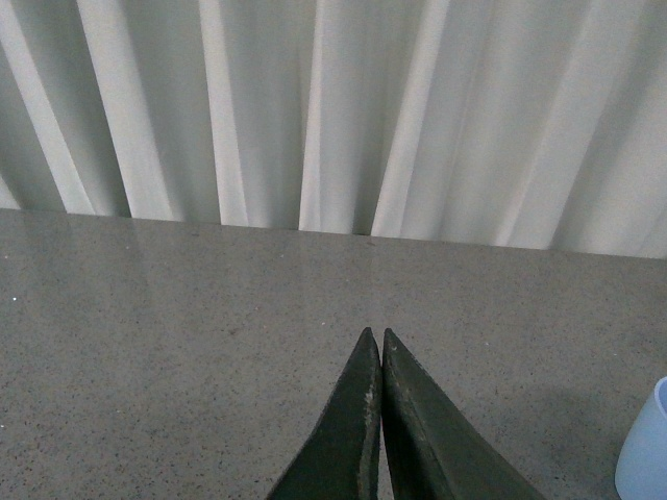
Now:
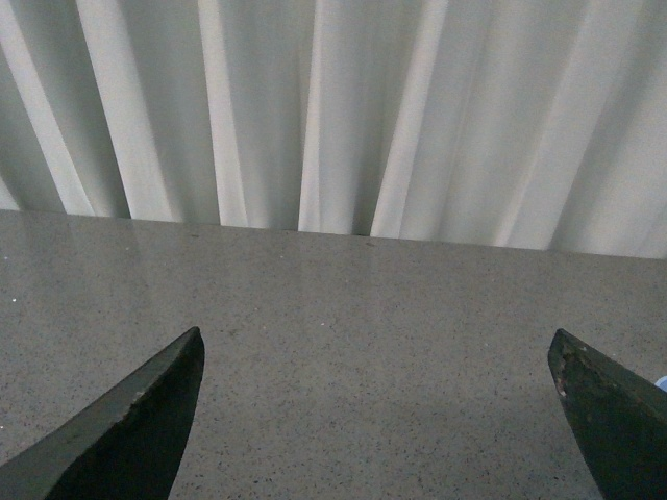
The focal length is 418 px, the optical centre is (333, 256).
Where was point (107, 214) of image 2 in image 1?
[108, 213]
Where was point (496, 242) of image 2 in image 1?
[497, 241]
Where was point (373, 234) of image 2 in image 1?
[374, 234]
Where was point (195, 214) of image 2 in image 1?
[195, 213]
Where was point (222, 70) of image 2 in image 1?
[223, 69]
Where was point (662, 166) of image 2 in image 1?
[663, 166]
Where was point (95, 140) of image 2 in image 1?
[95, 138]
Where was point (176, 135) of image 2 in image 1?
[177, 134]
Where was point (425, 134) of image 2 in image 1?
[426, 134]
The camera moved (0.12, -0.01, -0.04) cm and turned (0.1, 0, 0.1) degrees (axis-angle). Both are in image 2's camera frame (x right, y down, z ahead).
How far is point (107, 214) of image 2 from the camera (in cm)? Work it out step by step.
Match in image 1: (108, 213)
Lens distortion: small
Without the rotation = (108, 213) rotated by (-0.1, 0, -0.1) degrees = (108, 214)
Parallax in x = 108 − 107 = 1 px, too small to triangulate
Depth by eye ≈ 72.1 cm
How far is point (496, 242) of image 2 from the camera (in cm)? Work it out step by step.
Match in image 1: (497, 241)
Lens distortion: small
Without the rotation = (497, 241) rotated by (-0.1, 0, -0.1) degrees = (497, 241)
Parallax in x = 497 − 496 = 1 px, too small to triangulate
Depth by eye ≈ 66.8 cm
